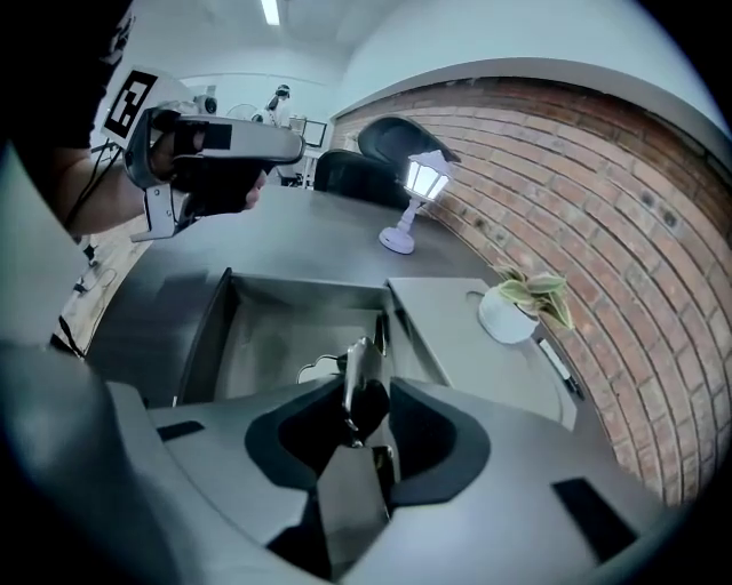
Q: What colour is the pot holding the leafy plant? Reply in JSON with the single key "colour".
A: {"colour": "white"}
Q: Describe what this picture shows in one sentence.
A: A wide-angle gripper camera looks down at a dark table with an open tray, a small lit lantern-style lamp and a potted plant beside a curved-looking wall, while a person's arm holds another gripper device at the left.
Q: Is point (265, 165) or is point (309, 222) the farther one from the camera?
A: Point (309, 222)
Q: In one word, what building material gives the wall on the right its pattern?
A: Brick
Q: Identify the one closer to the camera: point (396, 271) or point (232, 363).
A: Point (232, 363)
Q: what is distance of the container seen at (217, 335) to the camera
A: 107 mm
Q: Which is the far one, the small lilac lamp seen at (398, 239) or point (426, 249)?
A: Point (426, 249)
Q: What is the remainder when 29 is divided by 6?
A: The remainder is 5
